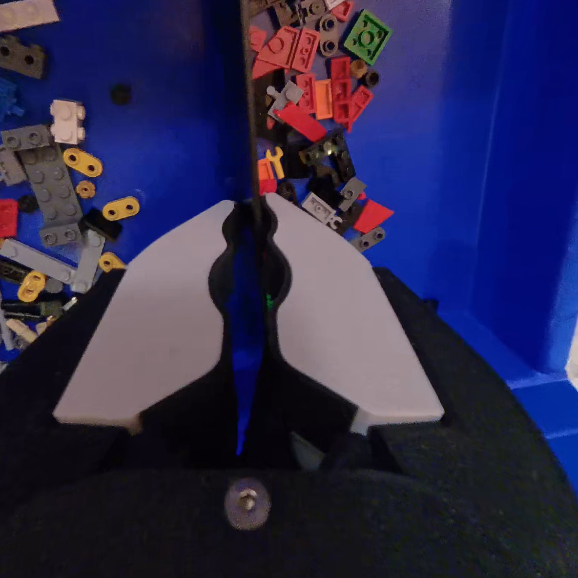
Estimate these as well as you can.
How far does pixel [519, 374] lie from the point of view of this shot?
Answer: 8.6 inches.
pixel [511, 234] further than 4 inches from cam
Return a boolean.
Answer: True
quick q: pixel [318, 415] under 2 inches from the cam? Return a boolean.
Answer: False
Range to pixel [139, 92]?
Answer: 5.8 inches.
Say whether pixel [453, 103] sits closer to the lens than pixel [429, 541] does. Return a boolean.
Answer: False
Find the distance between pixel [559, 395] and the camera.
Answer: 8.3 inches.
